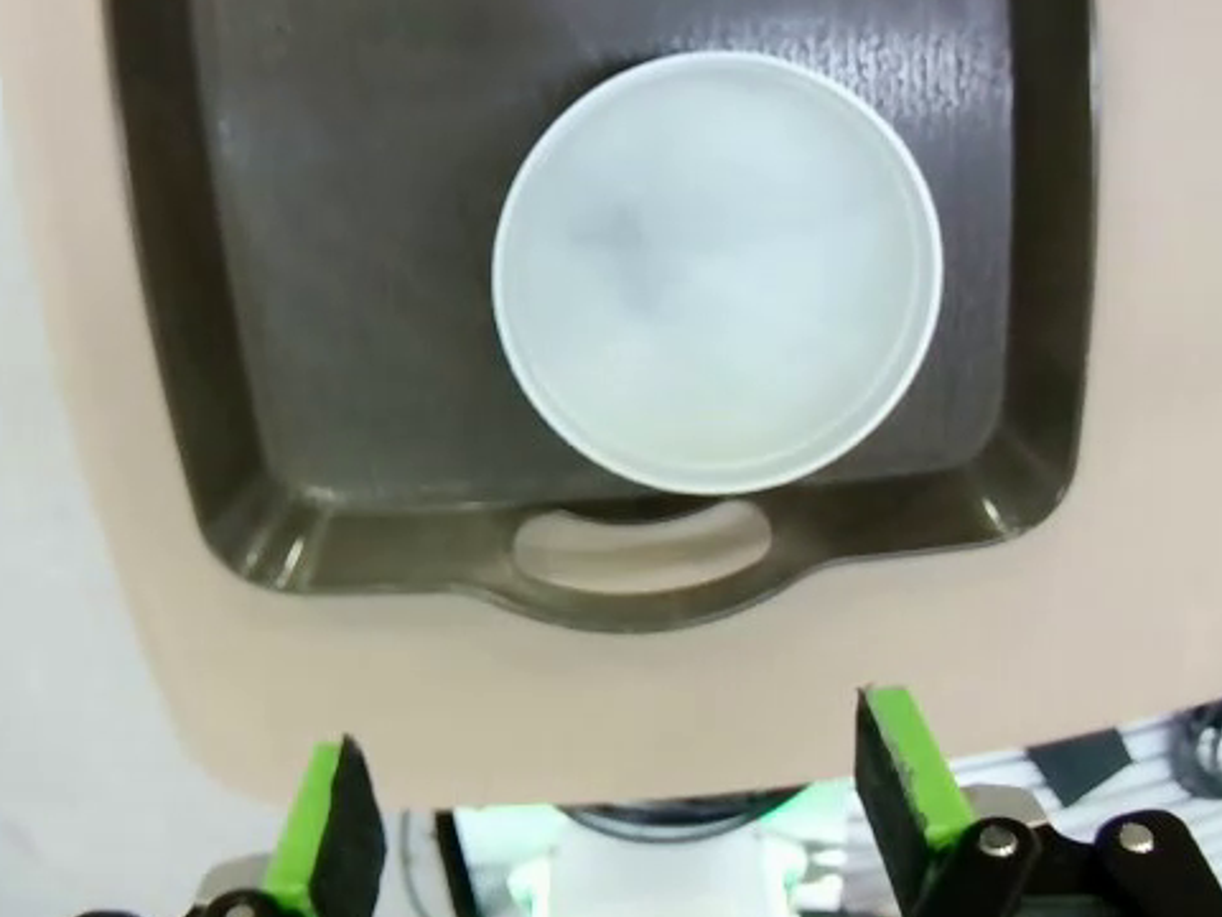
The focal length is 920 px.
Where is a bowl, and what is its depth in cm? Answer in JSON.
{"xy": [719, 271], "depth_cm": 27.3}
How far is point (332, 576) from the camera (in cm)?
29.2
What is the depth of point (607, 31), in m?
0.25
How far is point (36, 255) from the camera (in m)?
0.26
